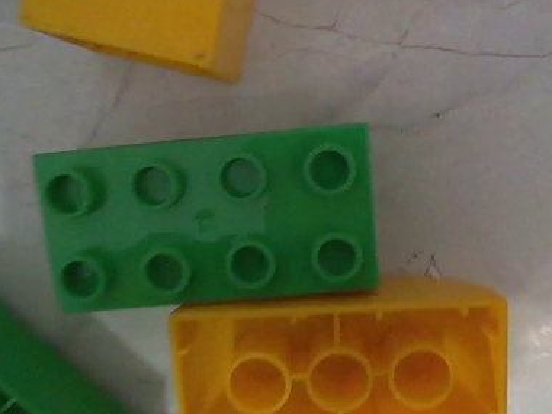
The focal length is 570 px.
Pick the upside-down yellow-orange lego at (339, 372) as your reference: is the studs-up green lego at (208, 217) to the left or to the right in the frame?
left

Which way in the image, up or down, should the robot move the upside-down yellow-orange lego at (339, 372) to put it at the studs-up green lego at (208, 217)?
up

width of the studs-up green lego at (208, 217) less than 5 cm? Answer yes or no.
yes

